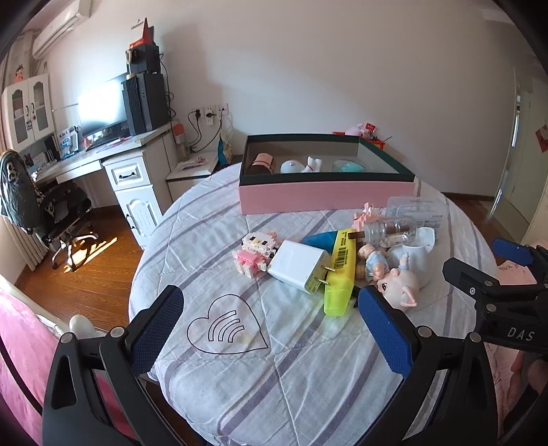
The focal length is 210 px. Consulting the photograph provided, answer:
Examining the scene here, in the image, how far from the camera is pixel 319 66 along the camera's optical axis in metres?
1.093

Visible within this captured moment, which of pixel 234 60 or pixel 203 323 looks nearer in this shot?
pixel 203 323

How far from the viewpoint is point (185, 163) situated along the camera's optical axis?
3.822ft

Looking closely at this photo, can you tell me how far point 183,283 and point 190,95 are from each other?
143.5 cm

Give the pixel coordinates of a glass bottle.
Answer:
(387, 232)

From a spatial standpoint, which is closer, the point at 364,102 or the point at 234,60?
the point at 234,60

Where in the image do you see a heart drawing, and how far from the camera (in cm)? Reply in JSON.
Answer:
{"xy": [226, 326], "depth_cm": 16.5}

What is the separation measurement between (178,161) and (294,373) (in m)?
1.446

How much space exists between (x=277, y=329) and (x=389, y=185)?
26.2 centimetres

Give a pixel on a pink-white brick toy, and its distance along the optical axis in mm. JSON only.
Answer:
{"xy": [253, 252], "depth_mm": 212}

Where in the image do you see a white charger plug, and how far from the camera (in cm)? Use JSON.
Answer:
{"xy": [298, 266], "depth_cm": 18.5}

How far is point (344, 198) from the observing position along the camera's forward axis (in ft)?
0.964

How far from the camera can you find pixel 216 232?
268mm

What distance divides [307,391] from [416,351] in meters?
0.101

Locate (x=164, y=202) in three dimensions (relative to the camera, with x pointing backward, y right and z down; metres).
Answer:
(-1.145, -0.620, -0.140)

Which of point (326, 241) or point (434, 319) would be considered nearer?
point (434, 319)

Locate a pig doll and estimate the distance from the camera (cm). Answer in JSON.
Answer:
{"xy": [399, 286], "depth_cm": 14.6}

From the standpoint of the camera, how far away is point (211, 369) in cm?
13.3

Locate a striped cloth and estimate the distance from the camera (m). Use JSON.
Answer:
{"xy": [274, 377], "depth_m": 0.127}

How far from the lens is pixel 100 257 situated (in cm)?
122.1

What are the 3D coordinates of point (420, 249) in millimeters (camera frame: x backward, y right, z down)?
(-159, 141, 22)

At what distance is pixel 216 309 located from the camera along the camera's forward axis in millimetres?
178

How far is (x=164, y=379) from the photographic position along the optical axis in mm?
128
